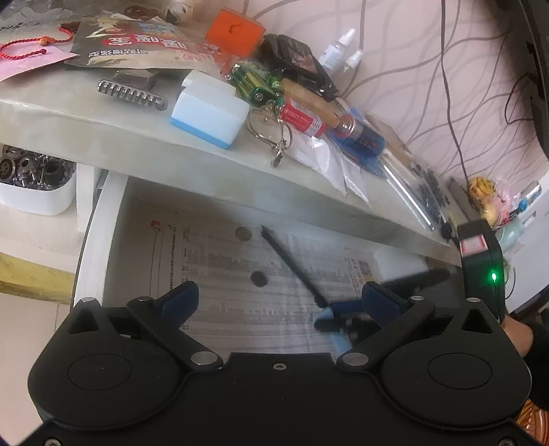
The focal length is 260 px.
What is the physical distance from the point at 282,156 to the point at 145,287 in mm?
160

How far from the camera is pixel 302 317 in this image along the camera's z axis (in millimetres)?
272

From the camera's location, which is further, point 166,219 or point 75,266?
point 166,219

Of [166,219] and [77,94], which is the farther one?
[166,219]

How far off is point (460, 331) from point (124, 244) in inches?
9.83

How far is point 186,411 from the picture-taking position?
41mm

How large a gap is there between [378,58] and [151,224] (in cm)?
53.8

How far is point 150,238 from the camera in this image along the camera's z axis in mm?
228

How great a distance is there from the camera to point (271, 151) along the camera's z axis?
6.38 inches

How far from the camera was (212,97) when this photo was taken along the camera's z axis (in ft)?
0.407

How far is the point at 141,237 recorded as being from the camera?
0.222m

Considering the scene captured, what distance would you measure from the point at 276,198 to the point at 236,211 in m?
0.141

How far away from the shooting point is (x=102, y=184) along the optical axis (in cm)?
16.6

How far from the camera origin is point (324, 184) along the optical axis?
0.583 ft

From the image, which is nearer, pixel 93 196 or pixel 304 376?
pixel 304 376

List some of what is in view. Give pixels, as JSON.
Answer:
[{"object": "cluttered desktop", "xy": [51, 113]}]

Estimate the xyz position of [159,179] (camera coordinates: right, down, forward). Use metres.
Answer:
(-0.069, -0.024, 0.135)

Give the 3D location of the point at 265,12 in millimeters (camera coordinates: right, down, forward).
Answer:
(-25, -374, 346)
